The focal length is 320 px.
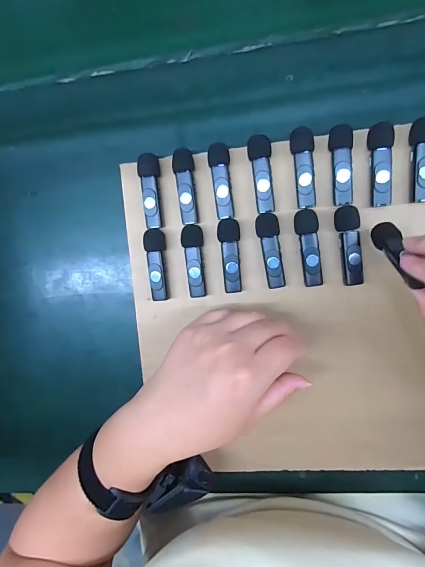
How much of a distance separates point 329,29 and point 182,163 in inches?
6.87

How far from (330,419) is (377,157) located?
0.231m

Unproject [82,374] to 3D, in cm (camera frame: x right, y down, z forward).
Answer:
(-13.4, 9.4, 33.5)

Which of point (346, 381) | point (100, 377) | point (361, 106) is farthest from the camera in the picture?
point (100, 377)

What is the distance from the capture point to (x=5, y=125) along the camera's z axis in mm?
329

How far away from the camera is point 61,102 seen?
0.312 m

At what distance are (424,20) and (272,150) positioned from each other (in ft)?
0.543

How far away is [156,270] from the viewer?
289 mm

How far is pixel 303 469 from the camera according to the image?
11.76 inches

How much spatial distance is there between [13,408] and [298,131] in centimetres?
39.3

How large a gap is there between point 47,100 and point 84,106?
39 mm

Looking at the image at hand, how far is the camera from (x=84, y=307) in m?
0.323

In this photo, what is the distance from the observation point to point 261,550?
0.220m

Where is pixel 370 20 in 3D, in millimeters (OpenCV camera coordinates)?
(136, -226, 278)

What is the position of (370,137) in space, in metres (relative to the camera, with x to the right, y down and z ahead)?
(0.129, -0.120, 0.265)

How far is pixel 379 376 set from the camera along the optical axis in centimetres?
28.7

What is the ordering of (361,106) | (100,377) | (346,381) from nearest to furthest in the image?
(361,106), (346,381), (100,377)

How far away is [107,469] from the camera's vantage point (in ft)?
0.797

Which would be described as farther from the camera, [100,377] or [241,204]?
[100,377]

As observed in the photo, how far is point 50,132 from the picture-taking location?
0.317m

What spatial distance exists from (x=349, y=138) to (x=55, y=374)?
357 millimetres

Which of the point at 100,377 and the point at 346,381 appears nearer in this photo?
the point at 346,381
